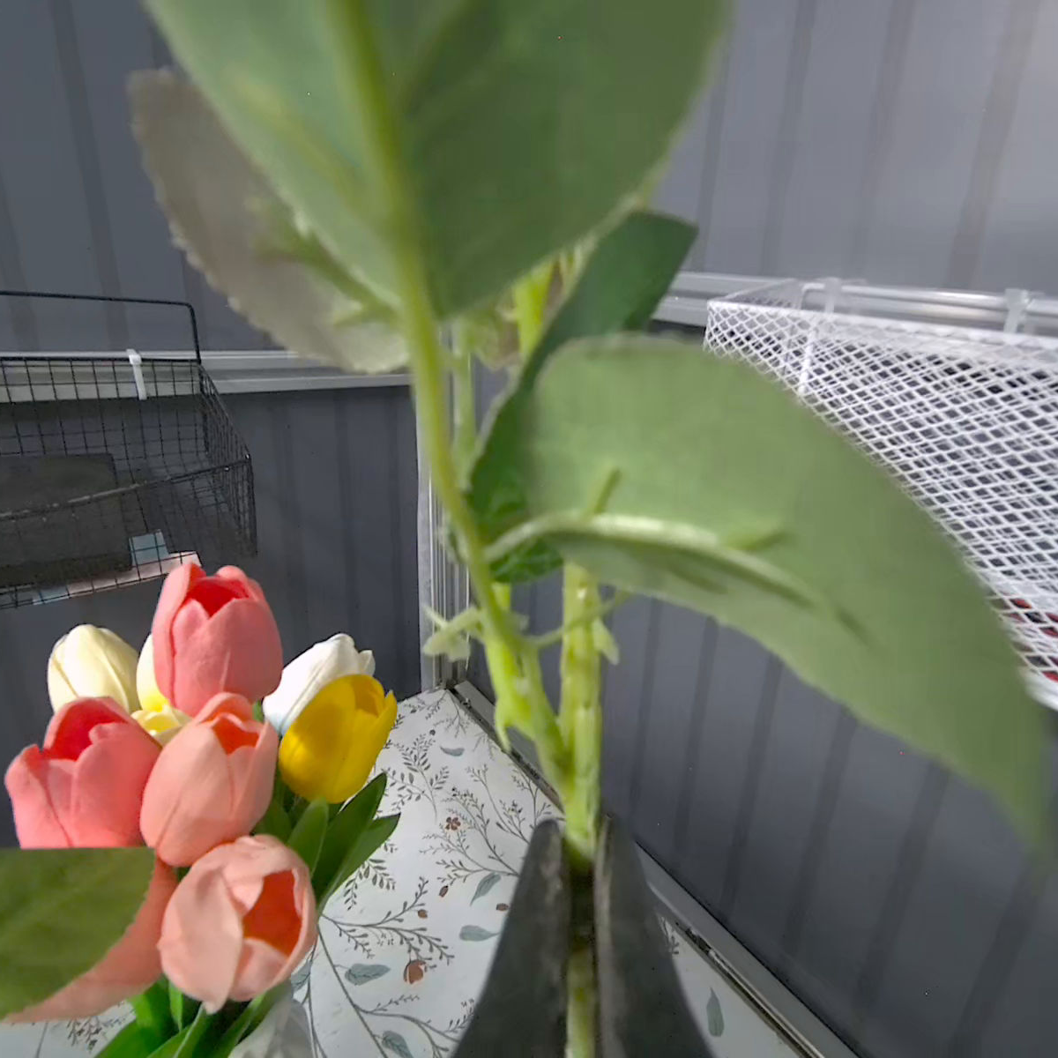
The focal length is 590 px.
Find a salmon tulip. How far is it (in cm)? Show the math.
Pixel: (212, 626)
Edges: (194, 563), (225, 692)
Apparent size = √((225 - 194)² + (692 - 563)²) = 133 px
Actual size ≈ 3.8 cm
Depth = focal length · actual size / apparent size = 590 · 3.8 / 133 = 16.9 cm
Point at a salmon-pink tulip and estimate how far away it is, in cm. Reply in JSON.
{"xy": [236, 942], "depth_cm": 13.4}
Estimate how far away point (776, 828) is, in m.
0.447
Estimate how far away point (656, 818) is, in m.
0.546
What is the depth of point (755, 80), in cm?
36.2
